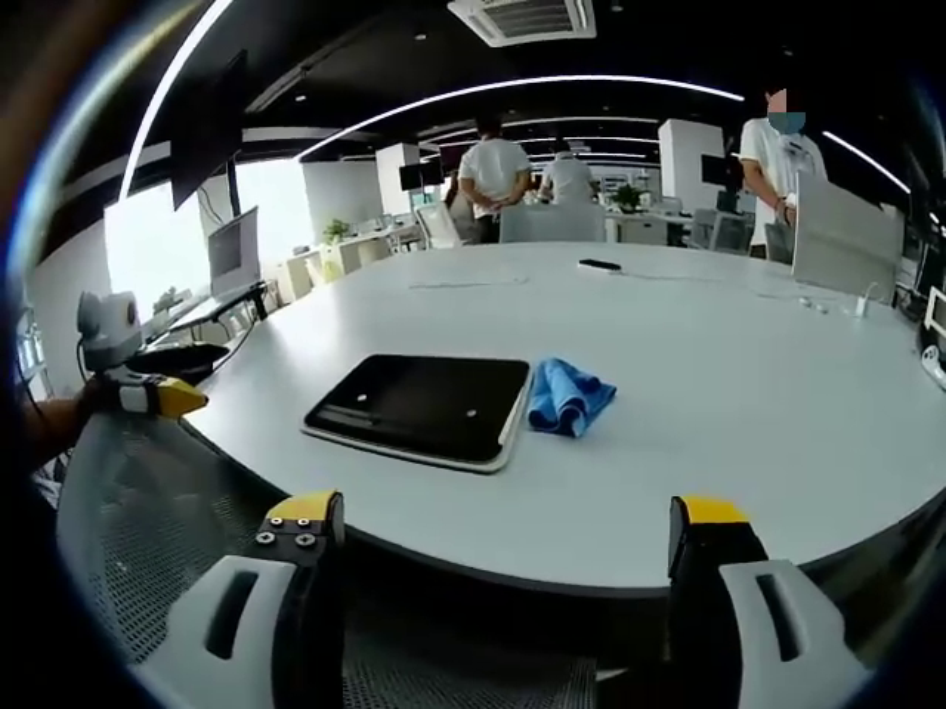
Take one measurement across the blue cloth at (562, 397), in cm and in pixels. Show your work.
Actual size ~ 7.4 cm
Opposite edges: (531, 391), (607, 407)
Apparent size = sqrt((607 - 531)**2 + (407 - 391)**2) = 78 px
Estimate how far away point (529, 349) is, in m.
0.395
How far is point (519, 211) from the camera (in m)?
1.269
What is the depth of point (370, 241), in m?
4.076
